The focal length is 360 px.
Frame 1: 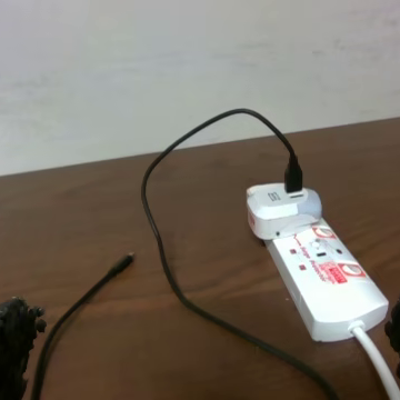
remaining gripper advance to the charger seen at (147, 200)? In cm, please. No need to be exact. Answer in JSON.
{"result_cm": 37}
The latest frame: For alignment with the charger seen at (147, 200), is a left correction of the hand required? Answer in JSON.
{"result": true}
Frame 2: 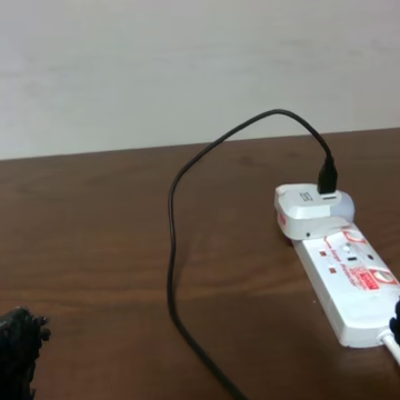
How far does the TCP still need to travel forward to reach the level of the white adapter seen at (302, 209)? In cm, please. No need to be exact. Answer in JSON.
{"result_cm": 24}
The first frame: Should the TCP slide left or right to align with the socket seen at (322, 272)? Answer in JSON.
{"result": "right"}
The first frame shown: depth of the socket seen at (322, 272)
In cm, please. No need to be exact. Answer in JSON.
{"result_cm": 31}
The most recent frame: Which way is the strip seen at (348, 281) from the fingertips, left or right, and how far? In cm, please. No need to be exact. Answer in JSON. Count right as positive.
{"right_cm": 12}
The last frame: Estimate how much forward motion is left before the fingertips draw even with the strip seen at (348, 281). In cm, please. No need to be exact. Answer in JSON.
{"result_cm": 17}
